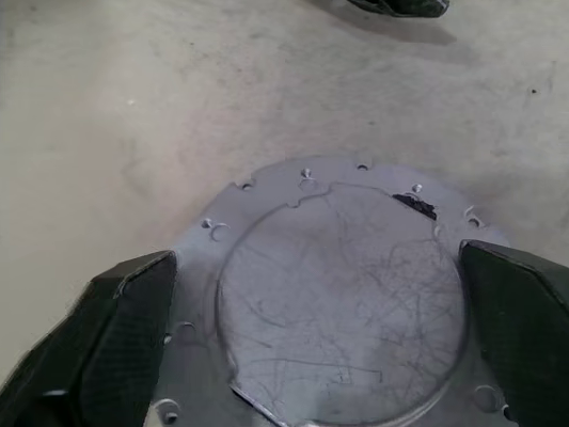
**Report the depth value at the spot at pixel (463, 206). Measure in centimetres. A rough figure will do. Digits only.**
11

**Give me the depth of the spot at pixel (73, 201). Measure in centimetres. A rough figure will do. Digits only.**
15

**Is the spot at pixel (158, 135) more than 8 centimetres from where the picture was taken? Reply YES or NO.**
YES

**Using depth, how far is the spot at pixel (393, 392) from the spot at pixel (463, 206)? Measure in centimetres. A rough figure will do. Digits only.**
5

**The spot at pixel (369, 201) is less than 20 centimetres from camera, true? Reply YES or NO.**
YES

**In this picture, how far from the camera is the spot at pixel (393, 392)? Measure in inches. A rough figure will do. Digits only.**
3

